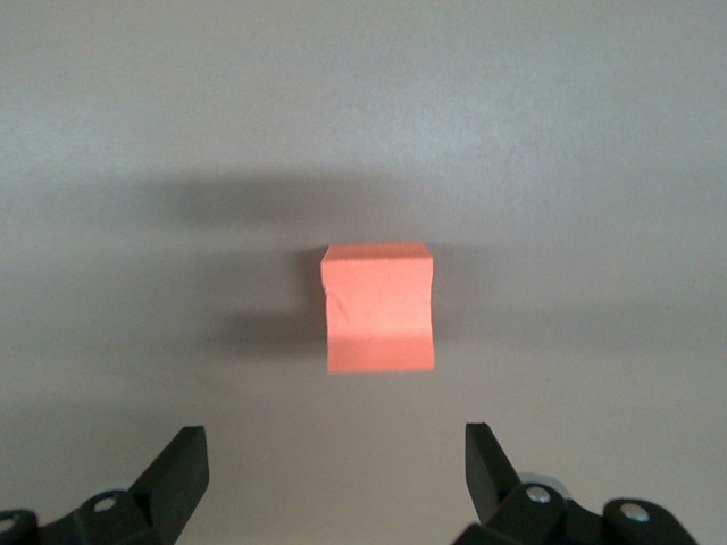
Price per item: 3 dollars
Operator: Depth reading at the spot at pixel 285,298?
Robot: 295 mm
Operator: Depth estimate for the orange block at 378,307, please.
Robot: 238 mm
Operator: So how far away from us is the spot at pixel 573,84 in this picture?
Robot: 264 mm
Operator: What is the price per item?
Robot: The price per item is 3 dollars.
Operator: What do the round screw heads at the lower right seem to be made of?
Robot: Shiny metal
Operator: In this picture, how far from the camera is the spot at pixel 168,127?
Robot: 271 mm
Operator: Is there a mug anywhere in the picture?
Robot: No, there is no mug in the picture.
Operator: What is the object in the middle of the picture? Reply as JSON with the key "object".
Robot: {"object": "orange block"}
